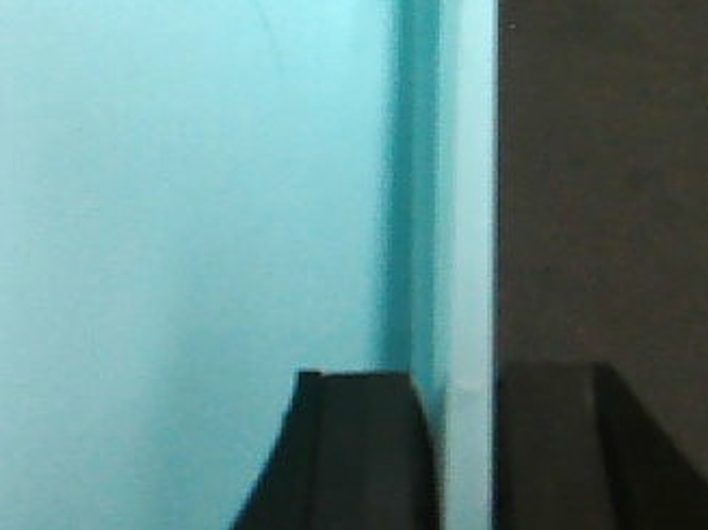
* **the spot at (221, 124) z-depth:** 22.5 centimetres.
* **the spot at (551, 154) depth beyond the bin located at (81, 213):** 29.3 centimetres.
